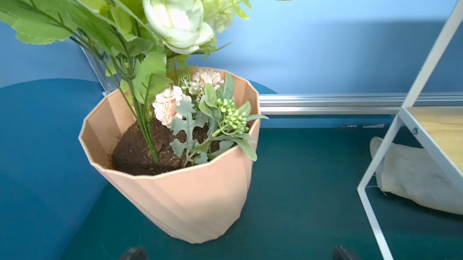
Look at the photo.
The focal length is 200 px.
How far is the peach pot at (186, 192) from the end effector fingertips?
About 8.5 cm
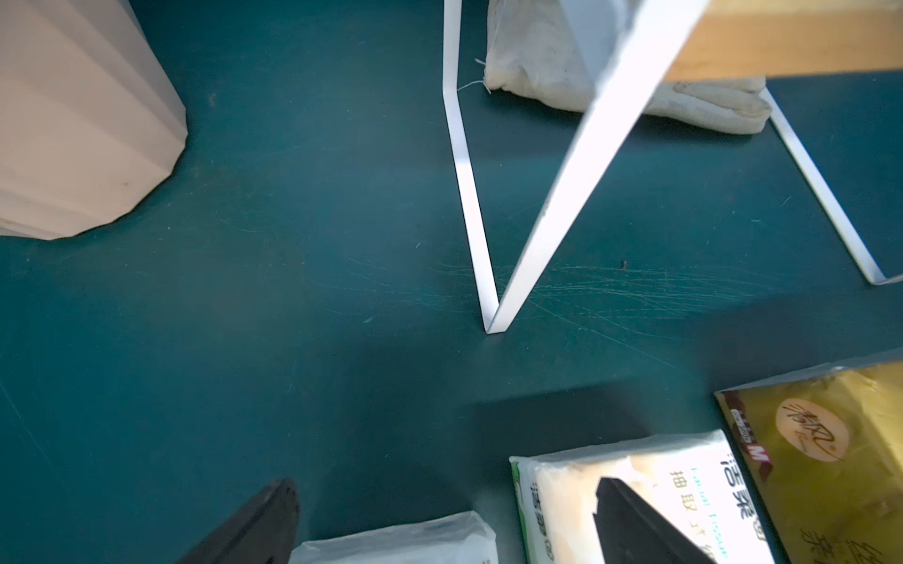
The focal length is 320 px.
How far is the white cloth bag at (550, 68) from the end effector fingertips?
About 27.2 cm
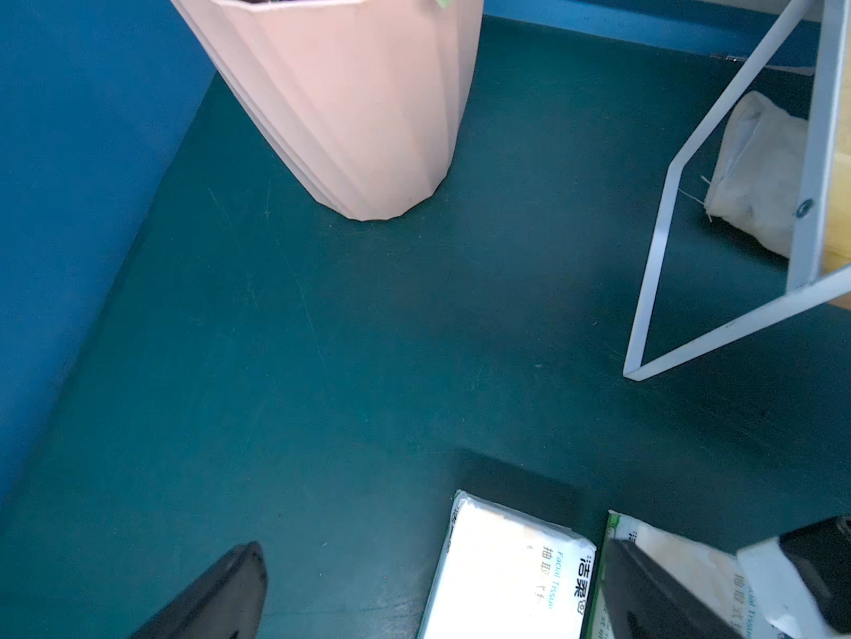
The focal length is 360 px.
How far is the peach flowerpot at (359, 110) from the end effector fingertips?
About 19.5 cm
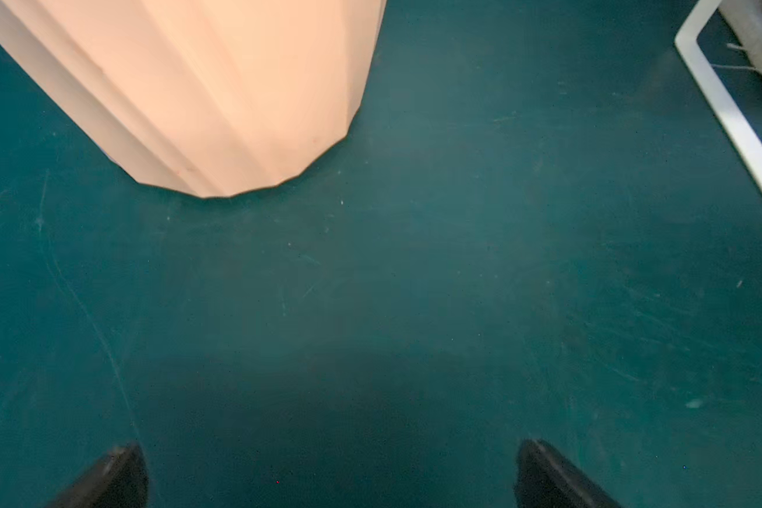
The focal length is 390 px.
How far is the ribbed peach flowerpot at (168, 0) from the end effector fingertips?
About 10.4 cm
